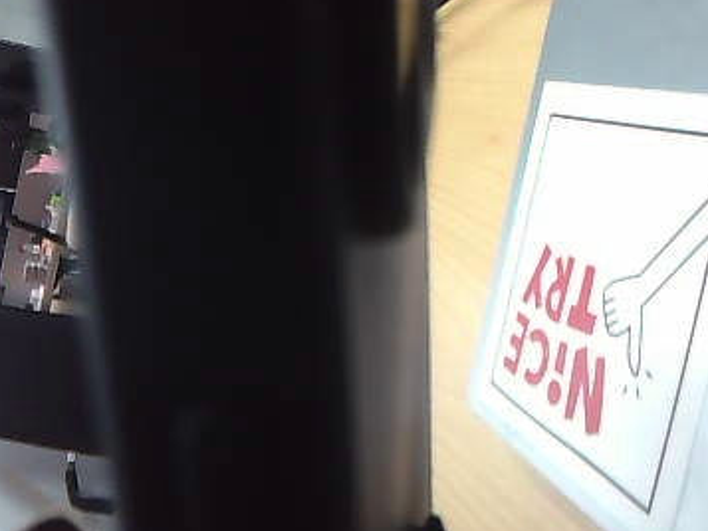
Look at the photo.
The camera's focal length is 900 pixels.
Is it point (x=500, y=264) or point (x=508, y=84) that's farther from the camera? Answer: point (x=508, y=84)
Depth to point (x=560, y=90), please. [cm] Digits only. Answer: 23.4
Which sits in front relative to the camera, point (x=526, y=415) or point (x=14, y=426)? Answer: point (x=526, y=415)
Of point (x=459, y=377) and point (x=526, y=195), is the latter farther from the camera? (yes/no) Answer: no
